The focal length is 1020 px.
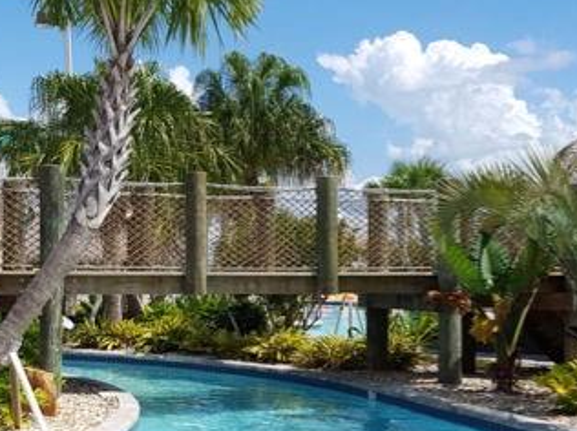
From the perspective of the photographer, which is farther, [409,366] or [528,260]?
[409,366]

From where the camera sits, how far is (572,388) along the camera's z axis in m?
11.5

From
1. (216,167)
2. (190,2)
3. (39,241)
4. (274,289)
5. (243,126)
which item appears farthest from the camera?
(243,126)

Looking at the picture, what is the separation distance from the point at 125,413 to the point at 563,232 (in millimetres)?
5390

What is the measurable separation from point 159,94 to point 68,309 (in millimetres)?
5063

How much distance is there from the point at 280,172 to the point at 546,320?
1674 cm

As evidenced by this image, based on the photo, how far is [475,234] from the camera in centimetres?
1464

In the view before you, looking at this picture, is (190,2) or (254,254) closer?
(190,2)

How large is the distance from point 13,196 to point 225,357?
7408mm

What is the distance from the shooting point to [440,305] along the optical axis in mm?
13928

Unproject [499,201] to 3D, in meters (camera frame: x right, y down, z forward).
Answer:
(2.60, -0.17, 13.10)

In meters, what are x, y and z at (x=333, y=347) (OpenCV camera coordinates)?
(0.71, 2.12, 16.56)

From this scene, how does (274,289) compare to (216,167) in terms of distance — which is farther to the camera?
(216,167)

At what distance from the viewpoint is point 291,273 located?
13.9 m

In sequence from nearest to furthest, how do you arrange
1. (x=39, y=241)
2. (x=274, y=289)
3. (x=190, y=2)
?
(x=190, y=2) < (x=39, y=241) < (x=274, y=289)

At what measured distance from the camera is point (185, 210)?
42.8 feet

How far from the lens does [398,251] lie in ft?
48.4

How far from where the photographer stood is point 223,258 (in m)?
13.6

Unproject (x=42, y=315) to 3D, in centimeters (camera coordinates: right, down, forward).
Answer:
(-289, 117, 1184)

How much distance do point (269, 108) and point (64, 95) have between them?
9.48m

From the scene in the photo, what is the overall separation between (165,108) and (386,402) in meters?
10.3

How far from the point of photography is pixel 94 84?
21753 millimetres

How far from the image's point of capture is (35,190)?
1179 cm
